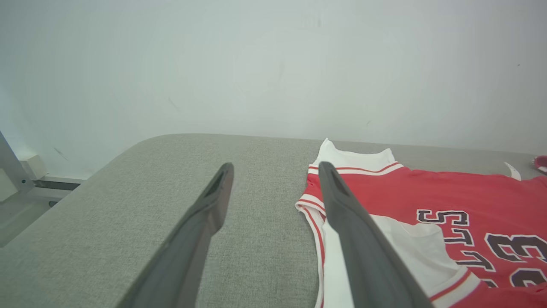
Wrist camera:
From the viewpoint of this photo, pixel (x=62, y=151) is 71.3 cm away.
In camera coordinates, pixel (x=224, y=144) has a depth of 43.6 cm.
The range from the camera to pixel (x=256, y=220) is 25.3 cm.
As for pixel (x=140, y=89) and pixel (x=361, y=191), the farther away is pixel (x=140, y=89).
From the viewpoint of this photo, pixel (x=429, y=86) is 56.0 cm away.
